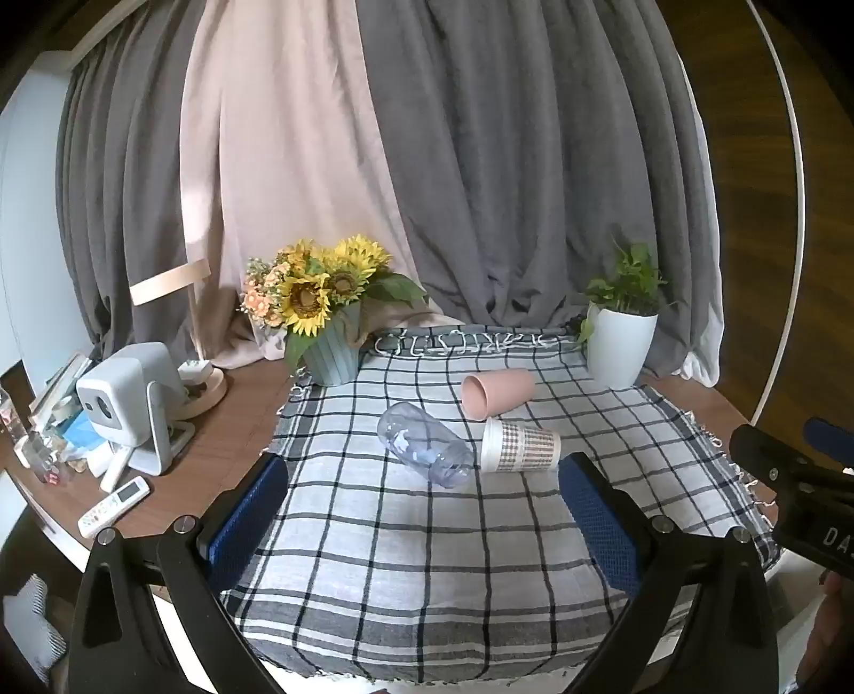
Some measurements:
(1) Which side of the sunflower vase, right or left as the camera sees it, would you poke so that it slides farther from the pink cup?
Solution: right
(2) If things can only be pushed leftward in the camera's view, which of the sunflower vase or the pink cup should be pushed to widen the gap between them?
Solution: the sunflower vase
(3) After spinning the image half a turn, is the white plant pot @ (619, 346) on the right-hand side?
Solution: no
